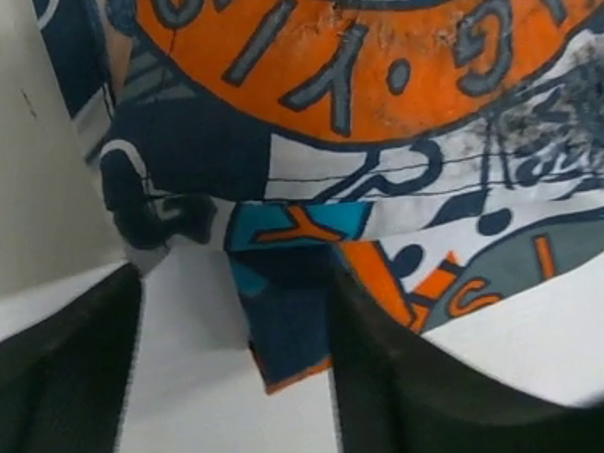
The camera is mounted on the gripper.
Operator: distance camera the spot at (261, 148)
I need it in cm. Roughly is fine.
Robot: Its depth is about 12 centimeters.
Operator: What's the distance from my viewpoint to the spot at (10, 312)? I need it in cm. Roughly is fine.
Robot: Roughly 15 centimeters.
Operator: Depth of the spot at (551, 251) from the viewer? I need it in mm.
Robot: About 181 millimeters.
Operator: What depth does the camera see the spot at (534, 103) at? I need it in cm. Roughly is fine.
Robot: I'd estimate 14 centimeters.
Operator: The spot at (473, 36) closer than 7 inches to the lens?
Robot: yes
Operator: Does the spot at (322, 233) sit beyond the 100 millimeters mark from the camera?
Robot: yes
